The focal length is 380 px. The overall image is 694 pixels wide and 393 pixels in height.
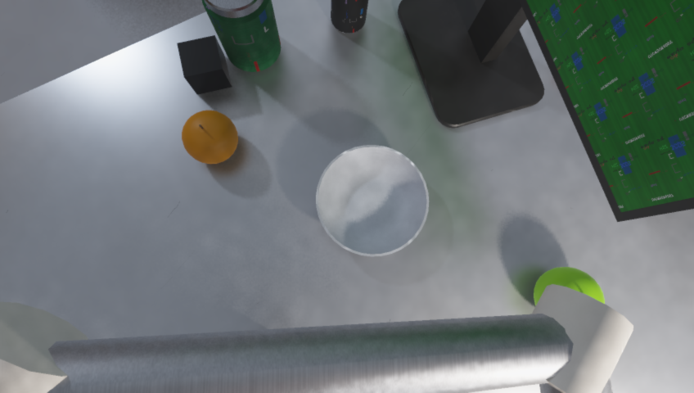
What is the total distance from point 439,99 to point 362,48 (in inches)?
5.48

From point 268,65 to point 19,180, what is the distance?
1.213 feet

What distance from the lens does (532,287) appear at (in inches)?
20.52

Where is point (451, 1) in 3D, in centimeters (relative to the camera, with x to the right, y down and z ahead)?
(16.0, -29.9, 59.0)

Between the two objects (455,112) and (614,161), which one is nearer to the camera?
(614,161)

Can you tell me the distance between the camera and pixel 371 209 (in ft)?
1.733

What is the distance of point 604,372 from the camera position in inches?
10.40

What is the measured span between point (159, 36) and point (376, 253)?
449mm

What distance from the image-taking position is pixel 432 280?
0.517m

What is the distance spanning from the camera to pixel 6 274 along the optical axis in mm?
495

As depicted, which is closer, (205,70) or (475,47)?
(205,70)

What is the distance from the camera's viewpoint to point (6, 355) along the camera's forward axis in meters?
0.169

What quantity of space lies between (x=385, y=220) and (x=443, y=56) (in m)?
0.261

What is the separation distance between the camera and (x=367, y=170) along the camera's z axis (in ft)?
1.752

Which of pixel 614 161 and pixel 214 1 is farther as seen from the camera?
pixel 214 1

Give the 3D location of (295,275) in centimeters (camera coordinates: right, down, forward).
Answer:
(-6.8, 10.5, 51.0)

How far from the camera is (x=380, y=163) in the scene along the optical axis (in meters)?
0.528

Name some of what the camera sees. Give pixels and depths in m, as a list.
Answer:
- bowl (372, 201): 0.530 m
- block (204, 65): 0.508 m
